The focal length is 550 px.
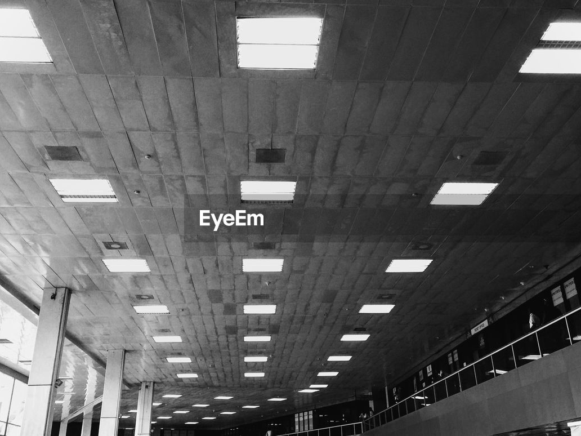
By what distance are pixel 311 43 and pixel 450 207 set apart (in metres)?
6.88

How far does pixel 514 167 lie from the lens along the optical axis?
12.1m

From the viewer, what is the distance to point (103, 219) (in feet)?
45.2

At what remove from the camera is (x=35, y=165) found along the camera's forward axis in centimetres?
1138

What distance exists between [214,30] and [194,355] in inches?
915

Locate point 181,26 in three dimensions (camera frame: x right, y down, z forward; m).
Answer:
(-1.59, -2.79, 8.01)

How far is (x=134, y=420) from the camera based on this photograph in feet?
194

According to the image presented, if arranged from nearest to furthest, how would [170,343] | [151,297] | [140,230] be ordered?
[140,230] → [151,297] → [170,343]

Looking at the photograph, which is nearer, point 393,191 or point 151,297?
point 393,191

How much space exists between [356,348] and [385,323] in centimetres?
499

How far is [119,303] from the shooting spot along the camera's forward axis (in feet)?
66.5

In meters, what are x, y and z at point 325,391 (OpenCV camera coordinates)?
(2.62, 13.11, 41.46)

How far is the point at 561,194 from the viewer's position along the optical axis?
44.0 feet

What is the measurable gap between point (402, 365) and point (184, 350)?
13464mm

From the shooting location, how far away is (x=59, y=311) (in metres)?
18.2

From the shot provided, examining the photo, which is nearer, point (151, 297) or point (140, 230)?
point (140, 230)

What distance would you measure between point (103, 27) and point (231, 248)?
28.4 feet

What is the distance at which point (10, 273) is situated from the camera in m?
17.1

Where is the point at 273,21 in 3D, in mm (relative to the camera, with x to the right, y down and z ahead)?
(-243, -2879, 8017)

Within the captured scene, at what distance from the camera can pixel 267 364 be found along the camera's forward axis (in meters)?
31.5

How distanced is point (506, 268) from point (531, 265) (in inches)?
31.5

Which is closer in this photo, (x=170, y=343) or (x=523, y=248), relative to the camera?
(x=523, y=248)

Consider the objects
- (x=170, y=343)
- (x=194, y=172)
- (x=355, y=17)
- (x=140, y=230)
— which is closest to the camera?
(x=355, y=17)
